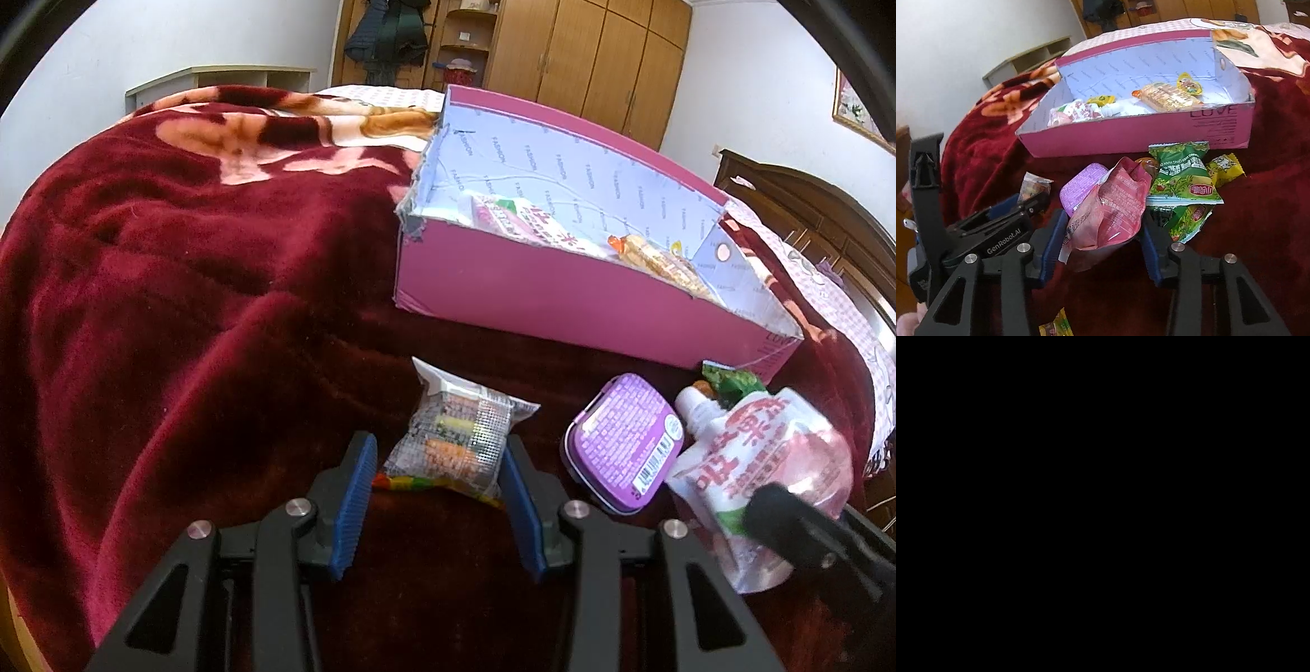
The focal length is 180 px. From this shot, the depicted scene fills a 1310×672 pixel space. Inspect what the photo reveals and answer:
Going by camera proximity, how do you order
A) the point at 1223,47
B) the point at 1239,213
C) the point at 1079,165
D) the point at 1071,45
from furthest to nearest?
the point at 1071,45 → the point at 1223,47 → the point at 1079,165 → the point at 1239,213

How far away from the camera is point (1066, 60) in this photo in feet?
0.930

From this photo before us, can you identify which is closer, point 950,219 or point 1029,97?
point 950,219

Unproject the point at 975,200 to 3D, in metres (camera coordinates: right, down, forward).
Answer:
(-0.187, 0.049, 0.222)

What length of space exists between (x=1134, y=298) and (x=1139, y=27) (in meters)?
1.184

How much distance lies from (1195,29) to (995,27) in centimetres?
203.9

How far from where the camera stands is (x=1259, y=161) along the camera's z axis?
12.7cm

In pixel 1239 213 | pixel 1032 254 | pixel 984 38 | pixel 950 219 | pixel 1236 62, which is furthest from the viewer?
pixel 984 38

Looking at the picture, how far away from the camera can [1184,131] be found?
152mm

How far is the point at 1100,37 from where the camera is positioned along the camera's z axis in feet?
3.080

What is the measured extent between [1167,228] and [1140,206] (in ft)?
0.122

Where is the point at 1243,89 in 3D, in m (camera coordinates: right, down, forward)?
(0.151, -0.083, 0.141)

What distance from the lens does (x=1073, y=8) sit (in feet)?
7.905

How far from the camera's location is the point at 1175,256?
0.229ft

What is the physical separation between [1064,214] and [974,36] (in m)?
1.944

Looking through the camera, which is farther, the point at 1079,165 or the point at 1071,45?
the point at 1071,45

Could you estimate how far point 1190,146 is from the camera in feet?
0.464

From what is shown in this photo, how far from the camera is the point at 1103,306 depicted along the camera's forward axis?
0.325 feet

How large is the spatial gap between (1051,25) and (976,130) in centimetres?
259.4

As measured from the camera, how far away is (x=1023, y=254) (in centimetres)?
6.9

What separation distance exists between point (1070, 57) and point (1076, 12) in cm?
351.3

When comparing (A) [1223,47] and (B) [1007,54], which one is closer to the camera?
(A) [1223,47]

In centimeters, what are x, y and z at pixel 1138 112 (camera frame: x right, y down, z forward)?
(4.8, -7.5, 23.9)
